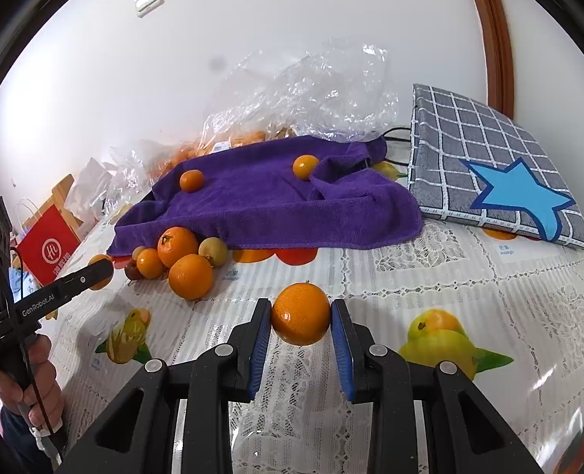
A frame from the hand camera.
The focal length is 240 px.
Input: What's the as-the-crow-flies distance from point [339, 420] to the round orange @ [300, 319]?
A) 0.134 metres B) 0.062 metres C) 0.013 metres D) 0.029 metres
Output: B) 0.062 metres
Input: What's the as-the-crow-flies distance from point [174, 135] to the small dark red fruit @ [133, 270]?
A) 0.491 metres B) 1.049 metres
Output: A) 0.491 metres
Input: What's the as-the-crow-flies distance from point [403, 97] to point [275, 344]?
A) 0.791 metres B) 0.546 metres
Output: B) 0.546 metres
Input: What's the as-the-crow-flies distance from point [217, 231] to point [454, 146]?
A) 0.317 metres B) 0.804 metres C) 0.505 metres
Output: A) 0.317 metres
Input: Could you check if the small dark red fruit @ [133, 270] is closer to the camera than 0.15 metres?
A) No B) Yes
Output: A) No
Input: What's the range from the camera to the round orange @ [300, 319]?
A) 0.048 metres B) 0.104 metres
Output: B) 0.104 metres
